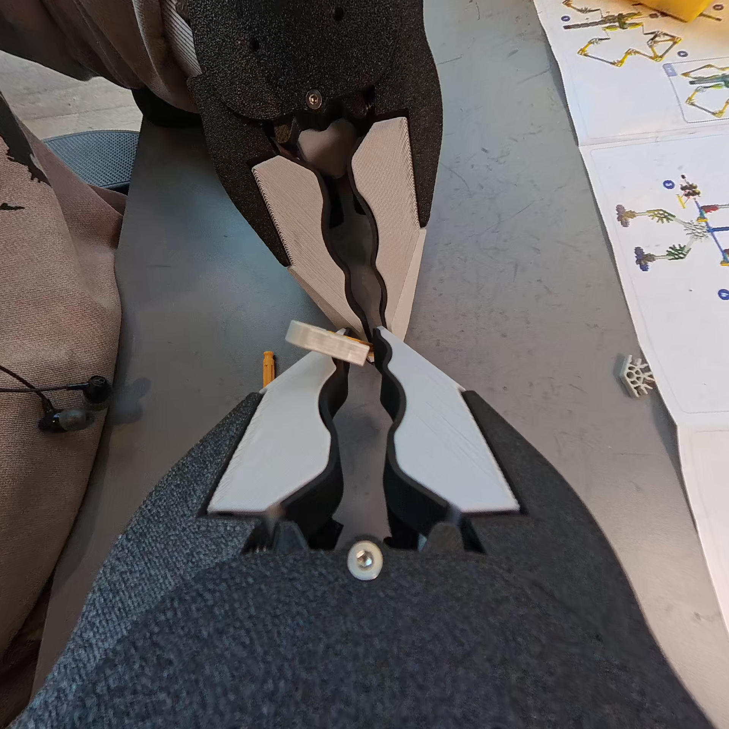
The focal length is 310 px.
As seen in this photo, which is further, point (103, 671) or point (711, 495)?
point (711, 495)

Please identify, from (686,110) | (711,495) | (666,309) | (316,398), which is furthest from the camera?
(686,110)

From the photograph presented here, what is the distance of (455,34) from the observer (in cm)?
24.6

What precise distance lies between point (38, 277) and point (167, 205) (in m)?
0.097

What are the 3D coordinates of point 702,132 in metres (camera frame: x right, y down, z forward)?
(0.223, -0.153, 0.202)

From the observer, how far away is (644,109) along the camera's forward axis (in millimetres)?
210

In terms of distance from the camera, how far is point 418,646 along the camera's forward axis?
4.3 centimetres

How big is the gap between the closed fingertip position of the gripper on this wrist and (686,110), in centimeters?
27.4

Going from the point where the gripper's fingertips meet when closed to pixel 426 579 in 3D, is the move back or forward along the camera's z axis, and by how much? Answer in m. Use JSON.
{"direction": "back", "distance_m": 0.103}

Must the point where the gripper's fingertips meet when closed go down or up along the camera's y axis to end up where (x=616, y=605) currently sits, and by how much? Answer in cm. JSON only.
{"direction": "down", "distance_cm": 5.4}

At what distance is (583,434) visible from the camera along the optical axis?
0.159 metres

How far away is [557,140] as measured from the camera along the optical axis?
21.0 cm

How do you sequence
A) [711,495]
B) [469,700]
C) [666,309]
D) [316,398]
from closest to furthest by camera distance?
[469,700]
[316,398]
[711,495]
[666,309]

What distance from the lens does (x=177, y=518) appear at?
0.062 metres

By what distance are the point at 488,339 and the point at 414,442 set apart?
0.119 m

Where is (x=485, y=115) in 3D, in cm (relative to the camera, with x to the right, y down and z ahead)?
(8.8, -18.0, 22.1)

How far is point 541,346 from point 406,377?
112 millimetres

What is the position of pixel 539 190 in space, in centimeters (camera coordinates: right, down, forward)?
(11.5, -11.4, 20.1)

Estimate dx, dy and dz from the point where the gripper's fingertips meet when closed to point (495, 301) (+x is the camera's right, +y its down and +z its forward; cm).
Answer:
(7.8, -2.3, 3.0)

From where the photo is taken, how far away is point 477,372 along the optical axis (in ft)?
0.565

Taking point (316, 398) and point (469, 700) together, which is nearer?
point (469, 700)

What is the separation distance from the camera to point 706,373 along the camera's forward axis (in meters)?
0.160

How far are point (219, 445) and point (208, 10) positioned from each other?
0.468 feet

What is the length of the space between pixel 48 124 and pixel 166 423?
192.4cm

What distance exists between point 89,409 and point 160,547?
0.519 ft

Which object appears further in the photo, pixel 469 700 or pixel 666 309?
pixel 666 309

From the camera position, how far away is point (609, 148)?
0.672ft
